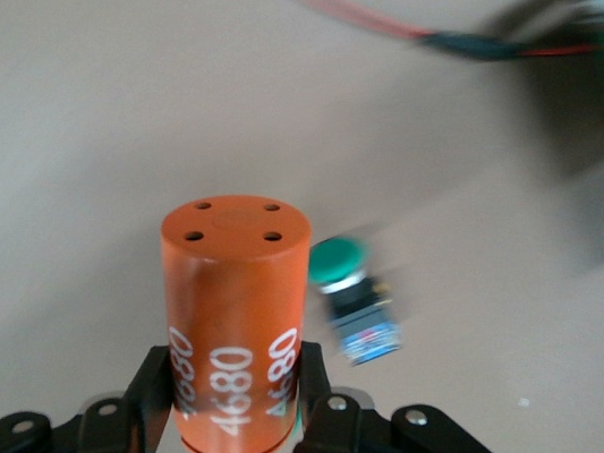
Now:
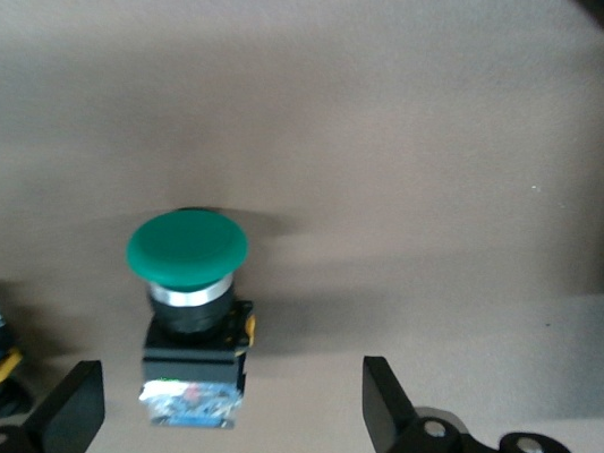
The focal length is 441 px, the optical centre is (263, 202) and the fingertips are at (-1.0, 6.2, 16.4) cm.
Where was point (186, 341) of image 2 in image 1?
[350, 308]
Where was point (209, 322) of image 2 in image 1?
[356, 293]
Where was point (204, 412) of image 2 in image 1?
[379, 345]
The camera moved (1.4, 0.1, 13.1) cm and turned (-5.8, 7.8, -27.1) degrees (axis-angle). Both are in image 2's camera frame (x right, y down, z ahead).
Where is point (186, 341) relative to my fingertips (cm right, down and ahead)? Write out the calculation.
Match in image 1: (350, 308)
Lens distortion: small
With the camera's turn undone = (350, 308) rotated by (5.8, -7.8, 27.1) degrees = (244, 276)
Shift in y = 276 - 341 = -65 px
Pixels from centre = 276 - 202 = 74 px
Depth = (focal length · move down - pixels from centre · move ahead) / shift = (441 · 0.1 - 74 · 13.1) / (-65) = (44.1 - 969.4) / (-65) = -925.3 / (-65) = 14.2 cm
Right of the camera = (x - centre x) · depth / focal length = (186 - 263) · 14.2 / 441 = -2.5 cm
Down from the camera = (y - centre y) · depth / focal length = (341 - 202) · 14.2 / 441 = 4.5 cm
Offset = (right, down, depth) - fingertips = (-2.5, 4.5, 14.2) - (-1.0, 6.2, 16.4) = (-1.5, -1.7, -2.2) cm
Between the fingers? no
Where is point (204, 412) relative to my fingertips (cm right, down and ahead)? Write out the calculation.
Match in image 1: (379, 345)
Lens distortion: small
With the camera's turn undone = (379, 345) rotated by (5.8, -7.8, 27.1) degrees = (253, 318)
Shift in y = 318 - 412 = -94 px
Pixels from centre = 318 - 202 = 116 px
Depth = (focal length · move down - pixels from centre · move ahead) / shift = (441 · 0.1 - 116 · 13.1) / (-94) = (44.1 - 1519.6) / (-94) = -1475.5 / (-94) = 15.7 cm
Right of the camera = (x - centre x) · depth / focal length = (204 - 263) · 15.7 / 441 = -2.1 cm
Down from the camera = (y - centre y) · depth / focal length = (412 - 202) · 15.7 / 441 = 7.5 cm
Offset = (right, down, depth) - fingertips = (-2.1, 7.5, 15.7) - (-1.0, 6.2, 16.4) = (-1.1, 1.3, -0.7) cm
Between the fingers? maybe
